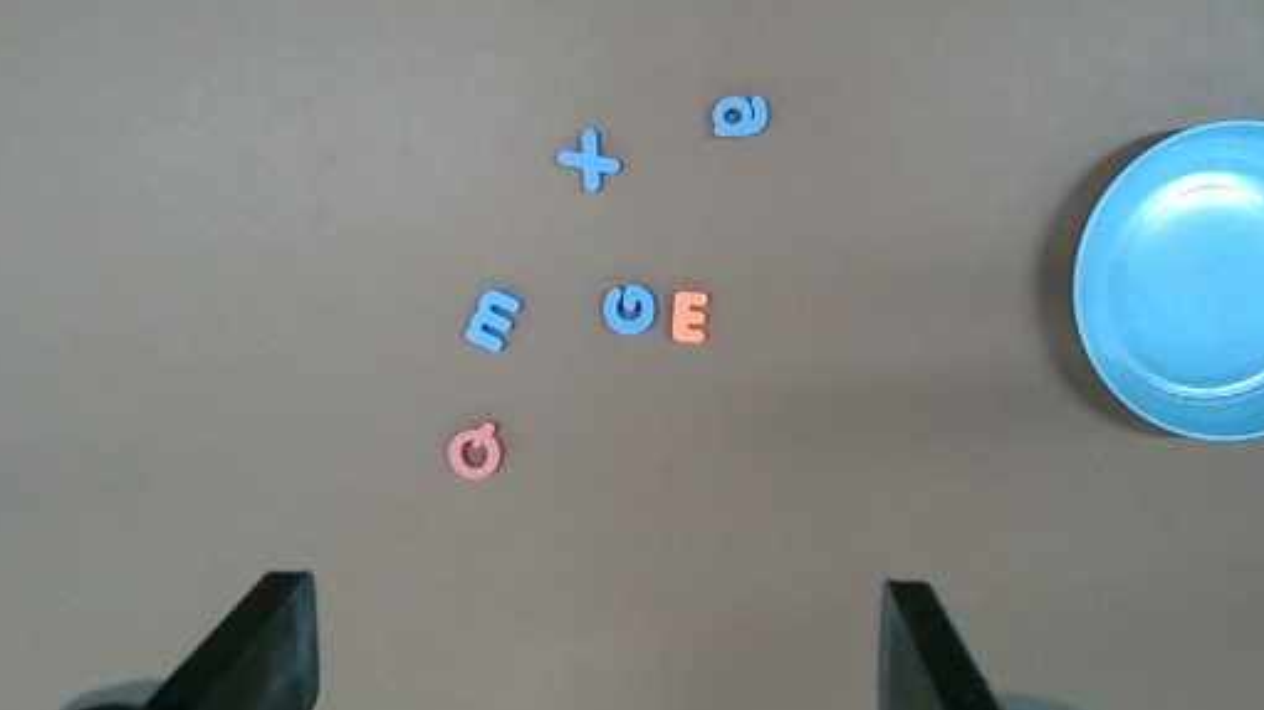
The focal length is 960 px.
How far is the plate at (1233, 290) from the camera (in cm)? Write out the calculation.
Physical span: about 19.8 cm
Edges: (1234, 122), (1234, 439)
Span in the image = 439 - 122 = 317 px
Distance from the camera = focal length * physical span / span in the image = 960 * 19.8 / 317 = 60.0 cm
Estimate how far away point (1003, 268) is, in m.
0.612
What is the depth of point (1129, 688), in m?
0.634
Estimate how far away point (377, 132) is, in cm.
60.5
